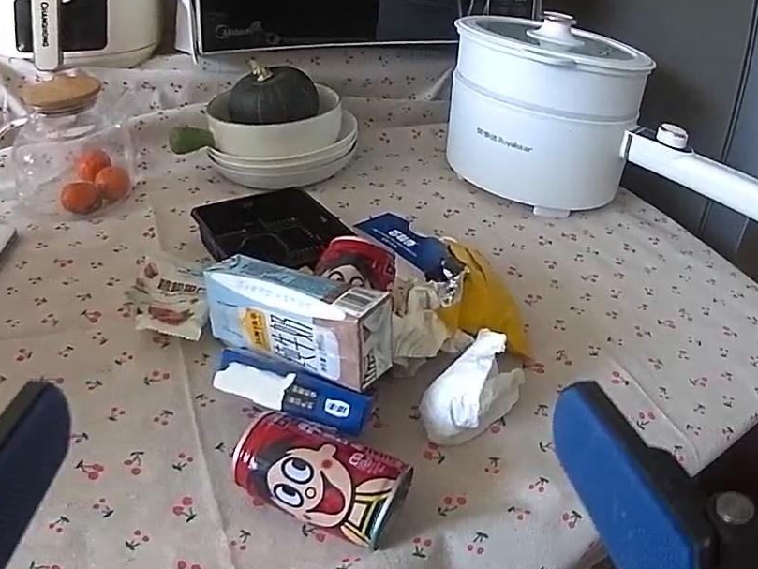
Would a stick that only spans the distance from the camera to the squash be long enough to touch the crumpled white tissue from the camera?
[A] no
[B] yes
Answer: [B] yes
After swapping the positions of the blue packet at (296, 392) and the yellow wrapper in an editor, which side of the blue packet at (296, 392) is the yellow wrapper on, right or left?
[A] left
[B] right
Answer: [A] left
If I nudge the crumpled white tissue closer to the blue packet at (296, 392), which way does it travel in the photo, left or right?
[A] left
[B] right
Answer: [A] left
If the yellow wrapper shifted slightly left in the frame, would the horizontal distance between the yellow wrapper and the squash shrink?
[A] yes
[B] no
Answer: [A] yes
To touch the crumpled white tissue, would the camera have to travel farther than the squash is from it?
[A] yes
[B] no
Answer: [B] no
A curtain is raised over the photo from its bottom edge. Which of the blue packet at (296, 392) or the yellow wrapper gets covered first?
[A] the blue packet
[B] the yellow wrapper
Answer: [A] the blue packet
